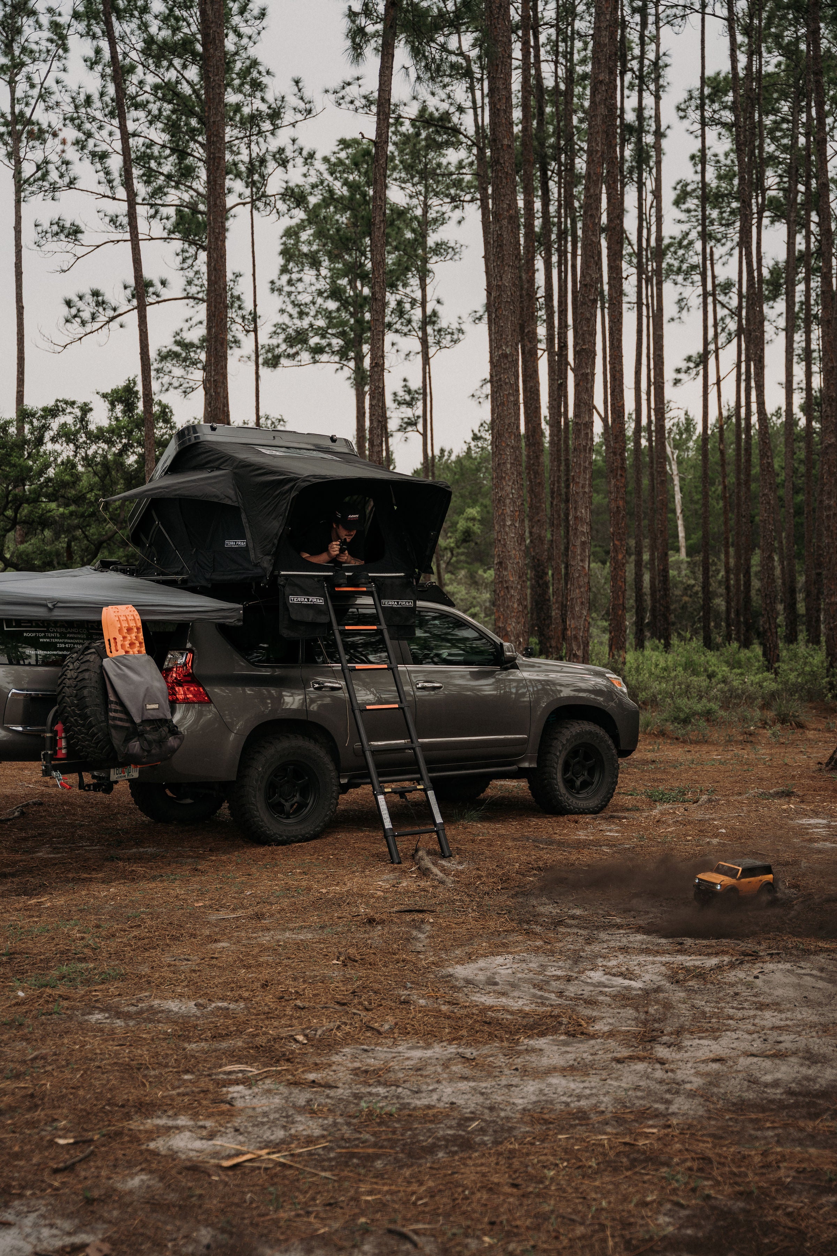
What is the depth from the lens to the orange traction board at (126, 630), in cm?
716.0
